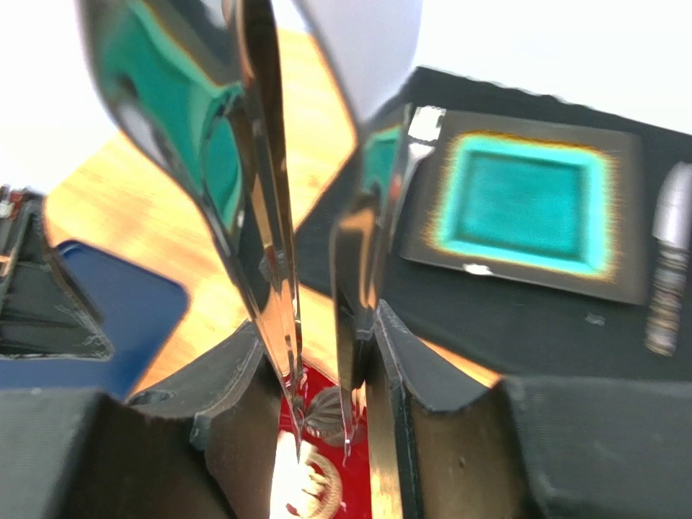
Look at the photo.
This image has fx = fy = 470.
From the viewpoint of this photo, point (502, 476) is 3.6 cm away.
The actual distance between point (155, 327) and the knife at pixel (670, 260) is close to 49.6 cm.
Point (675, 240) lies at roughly 45.8 cm from the camera.
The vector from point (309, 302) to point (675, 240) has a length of 35.6 cm.
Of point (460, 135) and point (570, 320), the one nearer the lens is point (570, 320).
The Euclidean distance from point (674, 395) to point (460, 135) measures 53.1 cm.
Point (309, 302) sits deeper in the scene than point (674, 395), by 42.2 cm.
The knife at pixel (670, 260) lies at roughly 44.6 cm from the camera.
